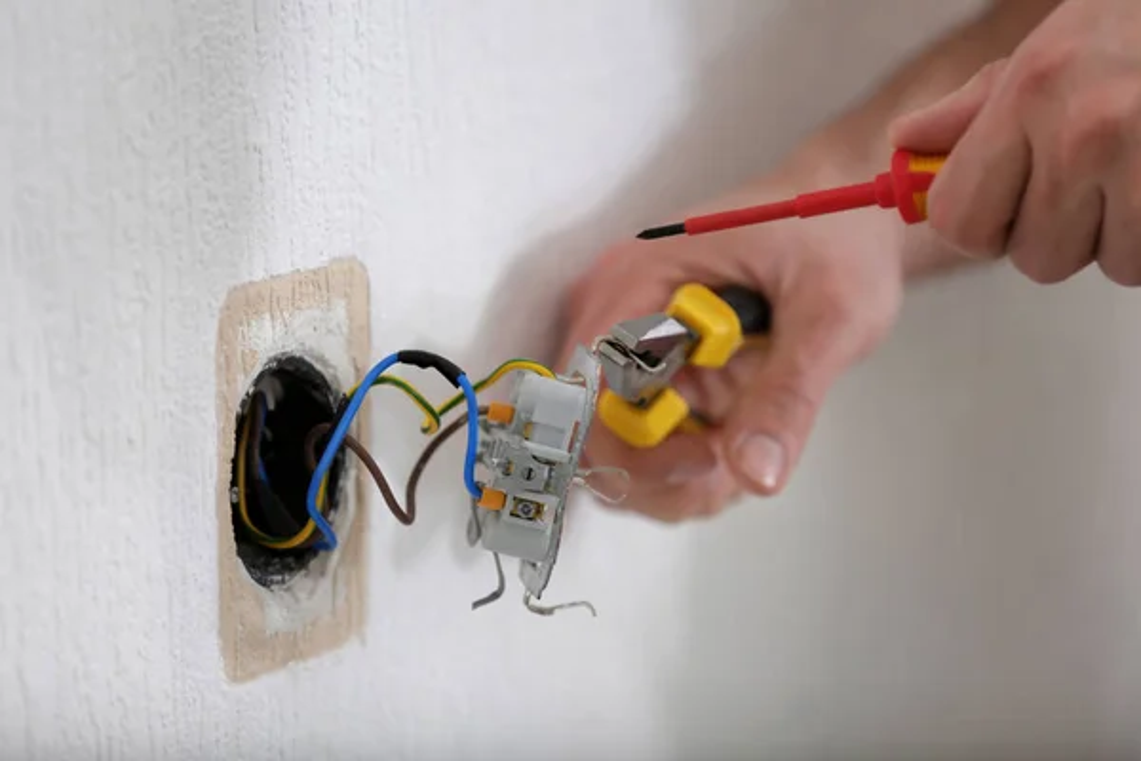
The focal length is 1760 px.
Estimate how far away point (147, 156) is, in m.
0.446
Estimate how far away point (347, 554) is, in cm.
53.8
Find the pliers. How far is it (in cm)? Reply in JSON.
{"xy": [668, 354], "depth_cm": 56.0}
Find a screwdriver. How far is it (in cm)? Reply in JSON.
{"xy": [831, 200], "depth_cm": 51.8}
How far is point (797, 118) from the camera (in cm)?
71.0
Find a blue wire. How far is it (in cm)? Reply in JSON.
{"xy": [337, 446], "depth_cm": 50.1}
